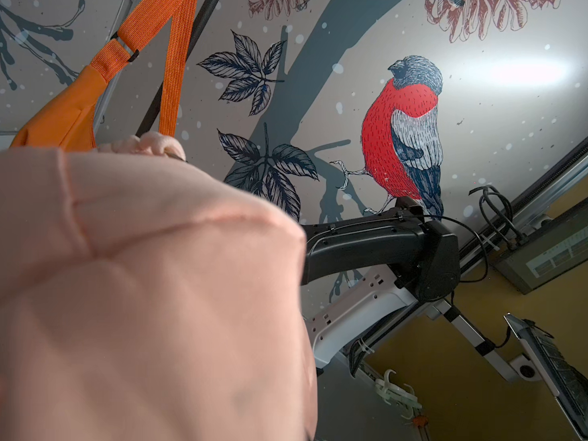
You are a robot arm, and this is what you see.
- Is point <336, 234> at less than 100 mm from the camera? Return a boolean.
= false
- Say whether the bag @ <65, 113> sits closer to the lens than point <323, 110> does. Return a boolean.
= true
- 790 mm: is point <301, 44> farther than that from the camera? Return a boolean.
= false
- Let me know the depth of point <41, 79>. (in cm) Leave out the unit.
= 55.8
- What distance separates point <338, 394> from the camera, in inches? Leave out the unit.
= 27.4
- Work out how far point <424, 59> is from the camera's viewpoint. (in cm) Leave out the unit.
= 59.2
